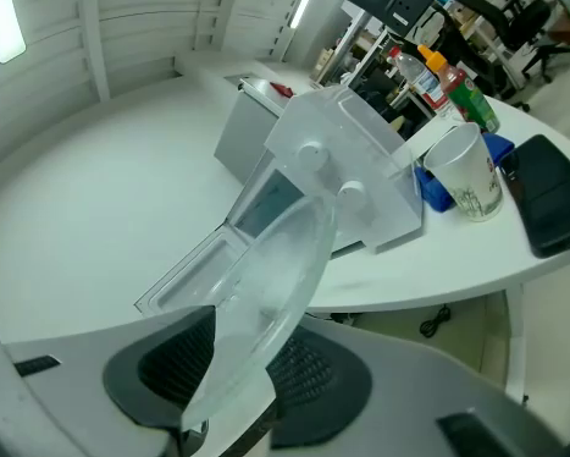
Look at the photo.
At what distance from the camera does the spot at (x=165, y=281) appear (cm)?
41.5 cm
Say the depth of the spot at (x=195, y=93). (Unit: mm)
1534 mm
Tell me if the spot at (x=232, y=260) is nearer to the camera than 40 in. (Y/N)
Y
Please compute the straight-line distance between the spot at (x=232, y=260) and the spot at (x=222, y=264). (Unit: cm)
3.2 cm
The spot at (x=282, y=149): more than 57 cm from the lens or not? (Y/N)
N
